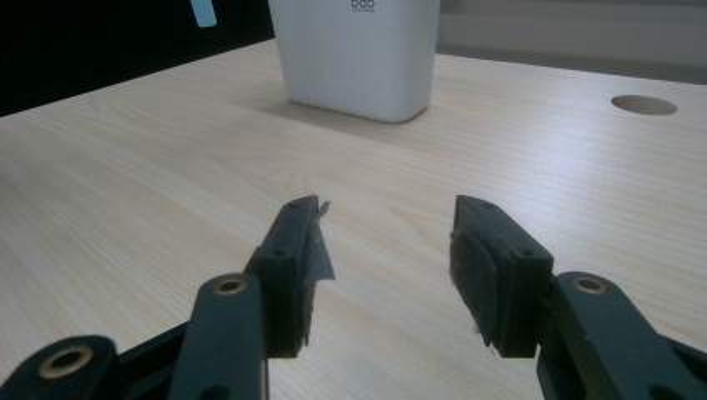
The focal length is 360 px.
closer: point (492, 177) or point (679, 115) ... point (492, 177)
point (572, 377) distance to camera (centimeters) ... 6.4
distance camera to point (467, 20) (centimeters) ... 154.8
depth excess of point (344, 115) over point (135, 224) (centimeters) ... 11.7
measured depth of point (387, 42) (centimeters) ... 27.4
